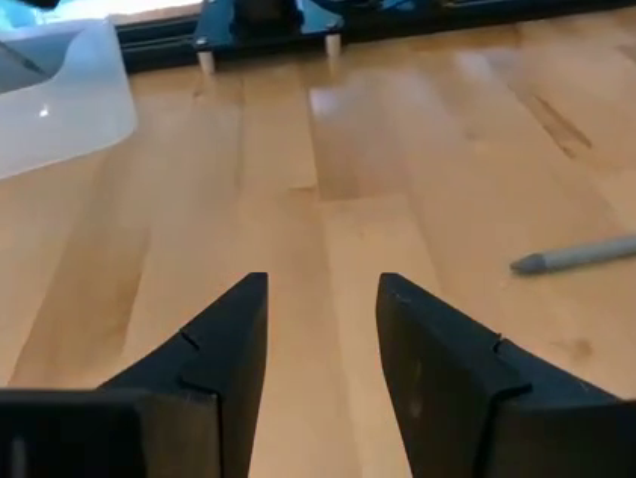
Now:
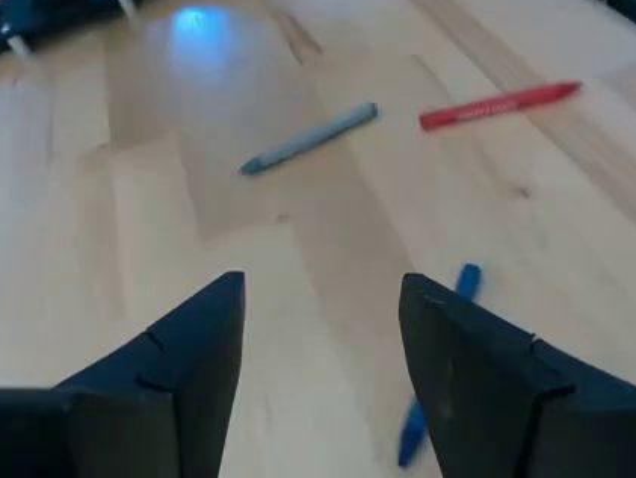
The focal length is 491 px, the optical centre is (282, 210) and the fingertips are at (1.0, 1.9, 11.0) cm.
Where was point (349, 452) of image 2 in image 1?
out of view
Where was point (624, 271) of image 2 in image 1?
out of view
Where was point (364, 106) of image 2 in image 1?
out of view
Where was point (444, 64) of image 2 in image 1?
out of view
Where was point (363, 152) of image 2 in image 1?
out of view
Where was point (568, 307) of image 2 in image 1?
out of view
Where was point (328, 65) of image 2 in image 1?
[609, 166]
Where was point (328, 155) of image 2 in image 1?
[630, 274]
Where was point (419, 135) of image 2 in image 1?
out of view
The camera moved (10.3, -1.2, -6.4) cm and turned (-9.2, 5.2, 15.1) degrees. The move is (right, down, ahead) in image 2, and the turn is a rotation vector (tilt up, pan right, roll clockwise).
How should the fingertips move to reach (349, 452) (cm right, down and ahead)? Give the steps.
Match in image 1: out of view, so can't triangulate
Depth ≈ 18.6 cm
Right of the camera = (x - centre x) · depth / focal length = (349 - 282) · 18.6 / 491 = 2.5 cm
Down from the camera = (y - centre y) · depth / focal length = (452 - 210) · 18.6 / 491 = 9.2 cm
Offset = (right, down, depth) - fingertips = (2.5, 9.2, 18.6) - (1.0, 1.9, 11.0) = (1.5, 7.3, 7.6) cm
Between the fingers? no
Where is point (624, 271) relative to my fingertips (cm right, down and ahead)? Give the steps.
Match in image 1: out of view, so can't triangulate
Depth ≈ 20.2 cm
Right of the camera ≈ 14.3 cm
Down from the camera ≈ 2.5 cm
Offset = (right, down, depth) - fingertips = (14.3, 2.5, 20.2) - (1.0, 1.9, 11.0) = (13.3, 0.6, 9.2) cm
Between the fingers? no
